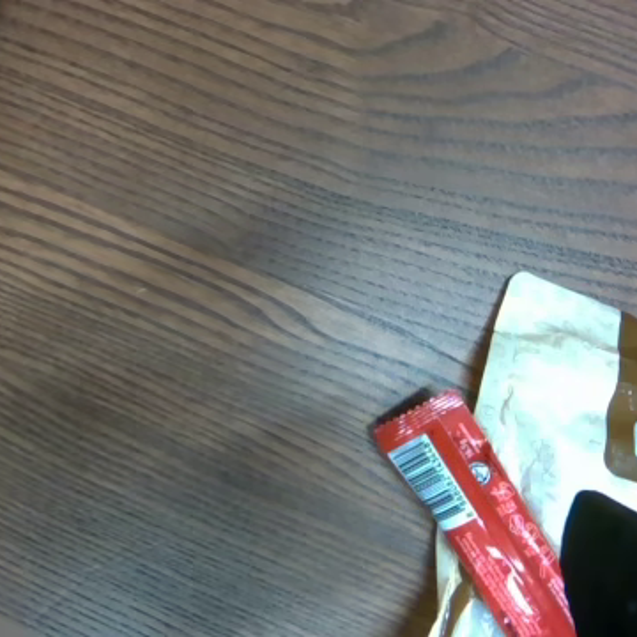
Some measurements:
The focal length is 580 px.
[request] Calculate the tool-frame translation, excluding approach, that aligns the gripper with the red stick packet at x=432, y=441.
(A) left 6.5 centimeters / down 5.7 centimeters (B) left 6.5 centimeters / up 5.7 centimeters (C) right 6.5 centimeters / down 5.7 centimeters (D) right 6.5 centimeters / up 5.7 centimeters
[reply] C
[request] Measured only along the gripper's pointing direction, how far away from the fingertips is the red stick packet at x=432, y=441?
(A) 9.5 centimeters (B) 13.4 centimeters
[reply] A
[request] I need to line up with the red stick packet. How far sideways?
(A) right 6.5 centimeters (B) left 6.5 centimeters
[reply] A
